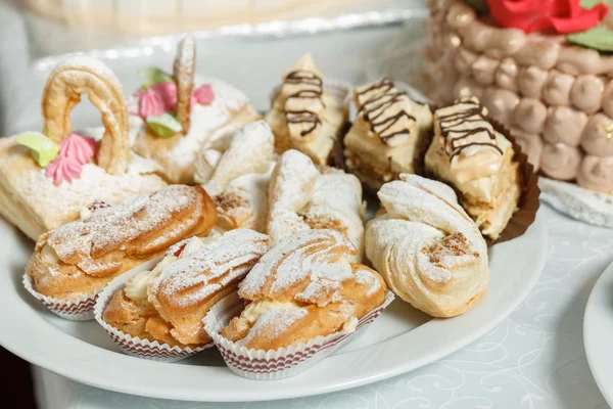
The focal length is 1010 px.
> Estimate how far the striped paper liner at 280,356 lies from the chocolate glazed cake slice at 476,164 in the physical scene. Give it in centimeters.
17.7 cm
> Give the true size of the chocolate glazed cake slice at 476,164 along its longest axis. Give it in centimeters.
7.9 cm
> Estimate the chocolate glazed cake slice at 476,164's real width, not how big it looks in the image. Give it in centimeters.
4.8 cm
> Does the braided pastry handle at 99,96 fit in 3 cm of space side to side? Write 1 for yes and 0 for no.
0
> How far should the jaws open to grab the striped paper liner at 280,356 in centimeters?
4.6 cm
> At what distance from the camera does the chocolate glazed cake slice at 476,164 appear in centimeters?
58.1 cm
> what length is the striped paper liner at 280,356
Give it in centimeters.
8.8 cm
